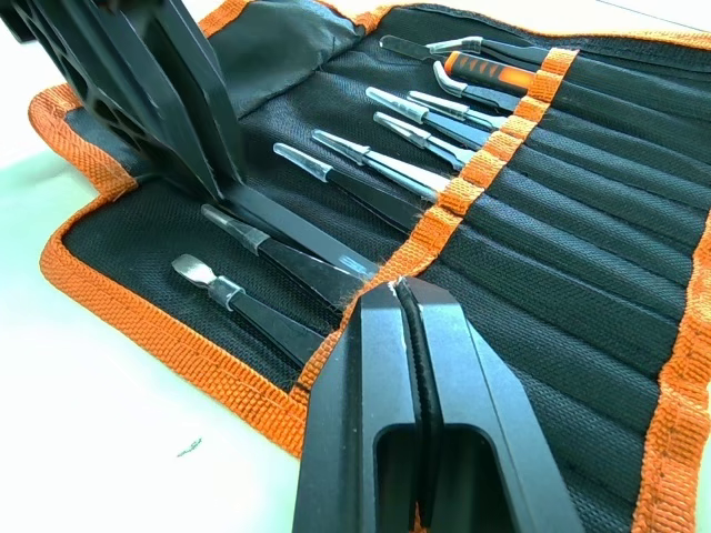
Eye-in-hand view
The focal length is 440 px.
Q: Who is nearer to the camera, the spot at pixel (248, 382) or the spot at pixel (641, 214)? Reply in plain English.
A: Of the spot at pixel (248, 382) and the spot at pixel (641, 214), the shallower in depth is the spot at pixel (248, 382).
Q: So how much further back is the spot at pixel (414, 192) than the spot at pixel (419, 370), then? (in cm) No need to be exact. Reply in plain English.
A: How much farther the spot at pixel (414, 192) is than the spot at pixel (419, 370) from the camera: 8 cm.
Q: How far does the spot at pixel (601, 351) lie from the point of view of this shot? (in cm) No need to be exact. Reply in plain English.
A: As far as I can tell, the spot at pixel (601, 351) is 11 cm from the camera.
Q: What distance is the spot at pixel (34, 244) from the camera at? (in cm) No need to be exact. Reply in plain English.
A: From where the picture was taken, the spot at pixel (34, 244) is about 14 cm away.
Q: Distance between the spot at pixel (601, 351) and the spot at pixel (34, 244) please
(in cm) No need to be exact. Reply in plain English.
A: The distance from the spot at pixel (601, 351) to the spot at pixel (34, 244) is 17 cm.
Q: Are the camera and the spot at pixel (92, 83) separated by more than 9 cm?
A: yes
